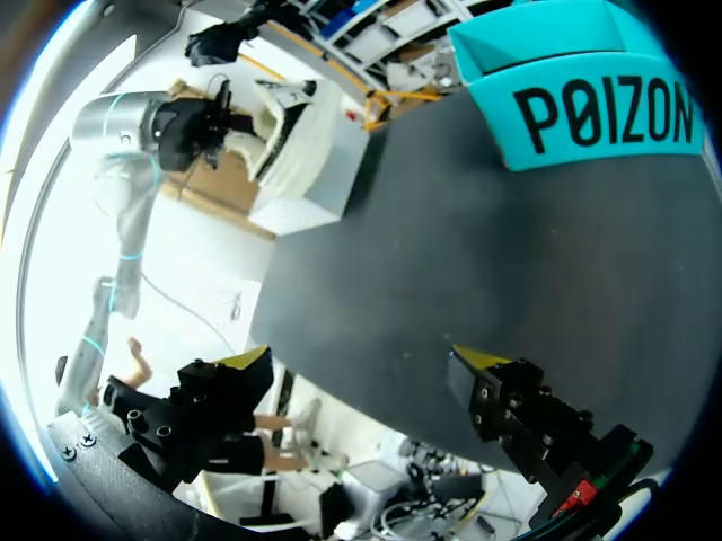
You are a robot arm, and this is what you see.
- how far behind pixel (557, 211), depth-wise, is pixel (320, 405)? Measure in cm. A rough figure will do. Use a full sentence.
- Seen from the camera, pixel (320, 405) lies further off than pixel (557, 211) by about 122 cm.
- What's the as-the-crow-flies distance from pixel (179, 286) to pixel (301, 343)? Measure in cm. A rough figure will do. Use a full sentence.
- The estimated distance from pixel (301, 343) to pixel (179, 286) is 124 cm.
- What depth would a depth sensor at the camera report for pixel (179, 286)? Measure in cm. A rough figure will do. Use a full sentence.
- Pixel (179, 286) lies at roughly 120 cm from the camera.
- When you look at this picture and think about how far things are from the camera, which would you say is nearer, pixel (269, 293) or pixel (382, 443)? Use a full sentence.
- Comparing pixel (269, 293) with pixel (382, 443), the nearer to the camera is pixel (269, 293).
